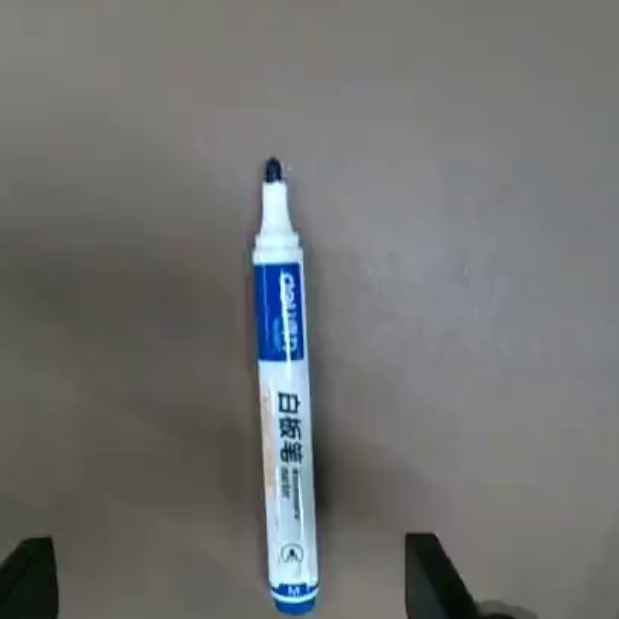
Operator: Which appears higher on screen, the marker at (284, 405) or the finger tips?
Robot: The marker at (284, 405) is higher in the photo.
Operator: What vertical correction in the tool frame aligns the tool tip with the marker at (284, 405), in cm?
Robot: Shift 3.1 centimeters up.
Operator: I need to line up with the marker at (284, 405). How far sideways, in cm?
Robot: Should be 1.3 centimeters right.
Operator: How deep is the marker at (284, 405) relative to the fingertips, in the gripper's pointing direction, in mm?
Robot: 21 millimeters or so.
